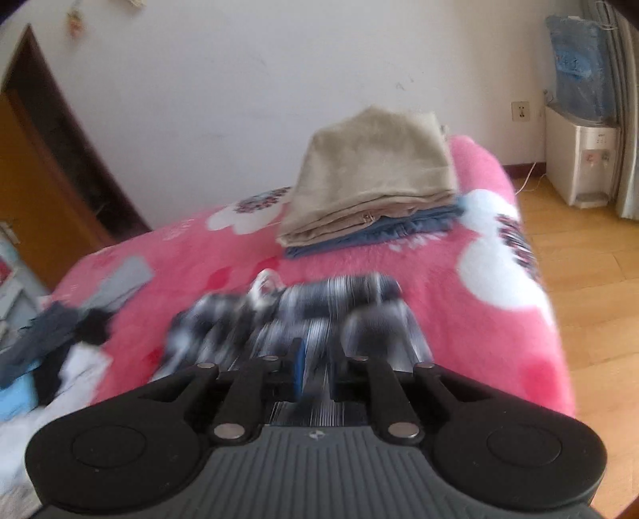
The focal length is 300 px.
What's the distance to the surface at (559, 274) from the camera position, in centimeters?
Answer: 75.7 centimeters
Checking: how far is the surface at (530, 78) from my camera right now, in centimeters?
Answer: 80.1 centimeters
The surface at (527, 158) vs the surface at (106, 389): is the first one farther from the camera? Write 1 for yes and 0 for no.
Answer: 1
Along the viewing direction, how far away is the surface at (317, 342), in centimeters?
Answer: 27.1 centimeters
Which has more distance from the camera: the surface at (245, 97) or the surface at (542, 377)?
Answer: the surface at (245, 97)
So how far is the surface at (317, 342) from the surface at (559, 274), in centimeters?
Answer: 93.5 centimeters
